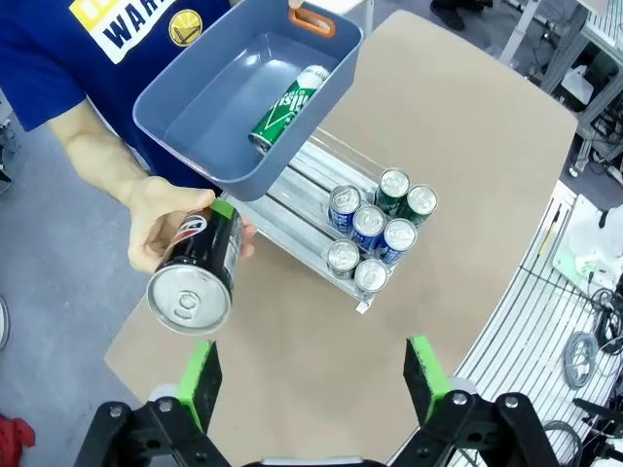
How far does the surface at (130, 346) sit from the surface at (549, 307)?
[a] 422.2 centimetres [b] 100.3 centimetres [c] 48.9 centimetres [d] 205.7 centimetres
[b]
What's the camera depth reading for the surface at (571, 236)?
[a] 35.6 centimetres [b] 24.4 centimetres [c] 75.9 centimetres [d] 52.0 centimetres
[c]
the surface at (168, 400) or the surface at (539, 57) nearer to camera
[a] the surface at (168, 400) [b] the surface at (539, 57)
[a]
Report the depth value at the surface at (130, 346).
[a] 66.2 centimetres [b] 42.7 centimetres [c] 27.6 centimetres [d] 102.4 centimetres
[a]
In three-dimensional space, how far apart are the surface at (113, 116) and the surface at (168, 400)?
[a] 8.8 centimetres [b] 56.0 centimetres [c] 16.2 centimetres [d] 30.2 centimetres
[b]
